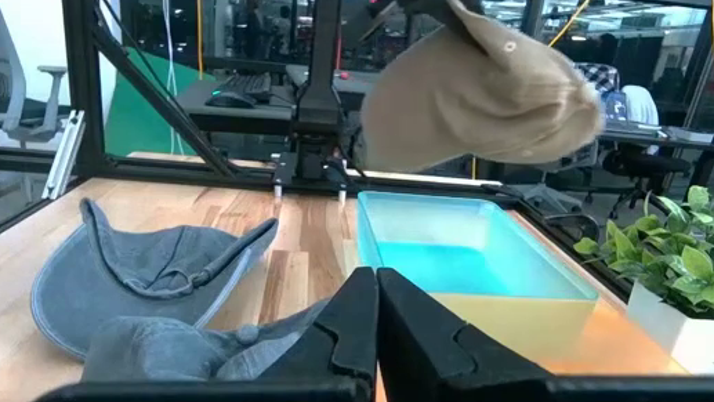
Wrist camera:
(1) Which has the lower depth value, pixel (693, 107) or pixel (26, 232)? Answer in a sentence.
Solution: Of pixel (693, 107) and pixel (26, 232), the shallower in depth is pixel (26, 232).
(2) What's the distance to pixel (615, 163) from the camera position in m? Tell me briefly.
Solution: The distance from the camera to pixel (615, 163) is 2.72 m.
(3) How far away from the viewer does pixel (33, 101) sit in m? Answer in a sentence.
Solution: As far as I can tell, pixel (33, 101) is 2.35 m from the camera.
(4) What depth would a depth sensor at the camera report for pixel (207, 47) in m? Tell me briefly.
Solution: The image puts pixel (207, 47) at a depth of 3.09 m.
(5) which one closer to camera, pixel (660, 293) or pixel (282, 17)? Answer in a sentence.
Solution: Of pixel (660, 293) and pixel (282, 17), nearest the camera position is pixel (660, 293).
